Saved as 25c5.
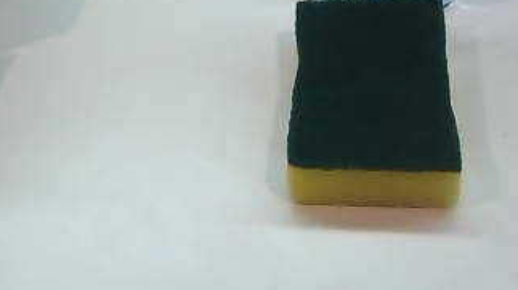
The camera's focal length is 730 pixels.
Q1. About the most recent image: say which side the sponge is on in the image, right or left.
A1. Right.

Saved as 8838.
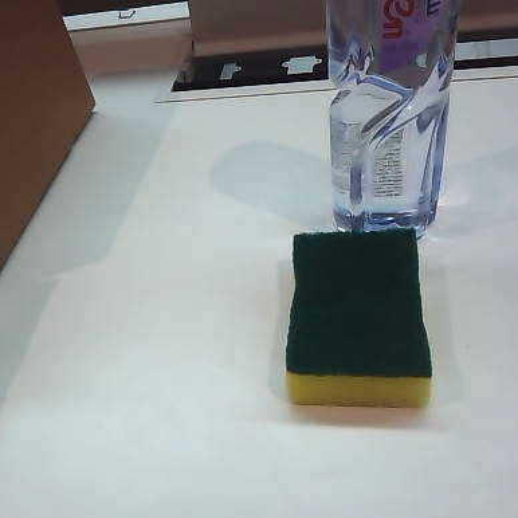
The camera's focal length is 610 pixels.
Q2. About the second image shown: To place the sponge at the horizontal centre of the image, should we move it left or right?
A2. Left.

